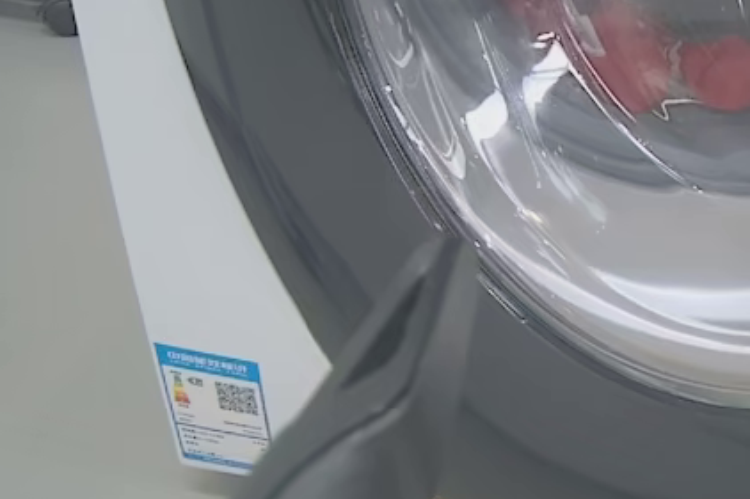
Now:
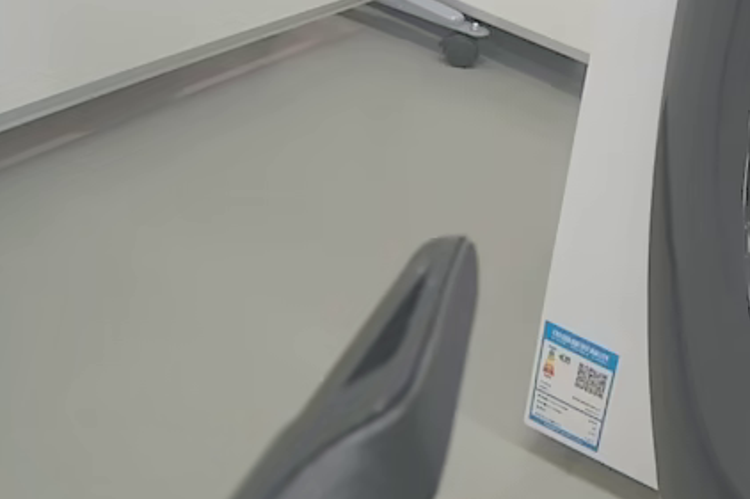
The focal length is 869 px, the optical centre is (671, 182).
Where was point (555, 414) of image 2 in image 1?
[212, 445]
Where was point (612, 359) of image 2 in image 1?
[250, 368]
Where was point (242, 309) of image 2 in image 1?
out of view
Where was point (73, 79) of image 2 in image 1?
out of view
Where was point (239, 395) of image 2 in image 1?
out of view
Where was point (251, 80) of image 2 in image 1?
out of view
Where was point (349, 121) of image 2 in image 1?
out of view
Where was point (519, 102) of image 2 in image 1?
hidden
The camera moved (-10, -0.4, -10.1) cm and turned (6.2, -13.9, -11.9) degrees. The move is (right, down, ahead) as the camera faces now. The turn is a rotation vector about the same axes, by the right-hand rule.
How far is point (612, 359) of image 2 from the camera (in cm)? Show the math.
Match in image 1: (250, 368)
Lens distortion: small
With the camera's turn undone = (250, 368) rotated by (-6.2, 13.9, 11.9) degrees = (444, 383)
Parallax in x = 444 - 612 = -168 px
Pixels from centre = 444 - 671 = -227 px
Depth = (focal length * move right - pixels from centre * move ahead) / parallax = (869 * (-10) - (-227) * (-10.1)) / (-168) = (-8690 - 2292.7) / (-168) = -10982.7 / (-168) = 65.4 cm
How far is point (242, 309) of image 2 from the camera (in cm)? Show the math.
Match in image 1: out of view, so can't triangulate
Estimated depth ~ 77.7 cm
